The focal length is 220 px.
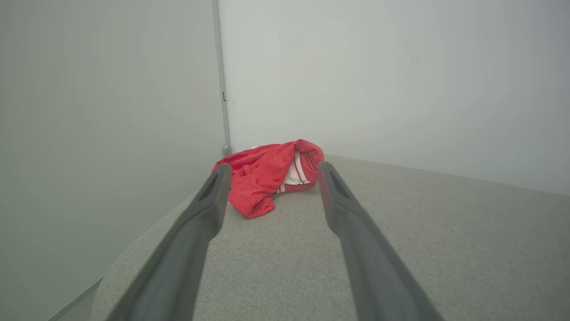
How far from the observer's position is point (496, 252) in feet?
0.895

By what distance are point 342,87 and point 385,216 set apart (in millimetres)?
484

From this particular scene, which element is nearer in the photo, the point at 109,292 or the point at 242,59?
the point at 109,292

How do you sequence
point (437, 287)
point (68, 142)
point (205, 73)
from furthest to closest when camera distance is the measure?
point (205, 73) > point (68, 142) > point (437, 287)

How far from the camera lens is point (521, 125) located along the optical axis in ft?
1.839

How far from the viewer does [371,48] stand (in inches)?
25.18

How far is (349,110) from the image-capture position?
2.379 ft

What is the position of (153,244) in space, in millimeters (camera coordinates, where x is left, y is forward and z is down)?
(193, 319, 135)

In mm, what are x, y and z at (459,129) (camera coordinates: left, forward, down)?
(-516, 622, -73)

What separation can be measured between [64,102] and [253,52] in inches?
21.89

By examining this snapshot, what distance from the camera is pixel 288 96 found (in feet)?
2.585

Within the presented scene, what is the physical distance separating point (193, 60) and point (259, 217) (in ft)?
1.961

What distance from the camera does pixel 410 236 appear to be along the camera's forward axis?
0.302 m

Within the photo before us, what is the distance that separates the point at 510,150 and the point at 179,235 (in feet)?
2.824

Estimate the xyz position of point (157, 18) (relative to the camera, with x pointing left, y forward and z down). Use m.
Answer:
(0.336, 0.566, -0.361)

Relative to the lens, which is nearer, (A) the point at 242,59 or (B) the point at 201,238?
(B) the point at 201,238

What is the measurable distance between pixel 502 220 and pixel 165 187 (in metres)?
0.805

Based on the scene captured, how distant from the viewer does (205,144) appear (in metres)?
0.826

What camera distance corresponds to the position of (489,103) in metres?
0.574

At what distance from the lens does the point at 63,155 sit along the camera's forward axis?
428 mm

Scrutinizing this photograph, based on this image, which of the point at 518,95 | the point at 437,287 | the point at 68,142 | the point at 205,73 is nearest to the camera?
the point at 437,287

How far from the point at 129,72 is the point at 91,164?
23.7cm

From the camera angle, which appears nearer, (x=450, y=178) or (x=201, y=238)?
(x=201, y=238)
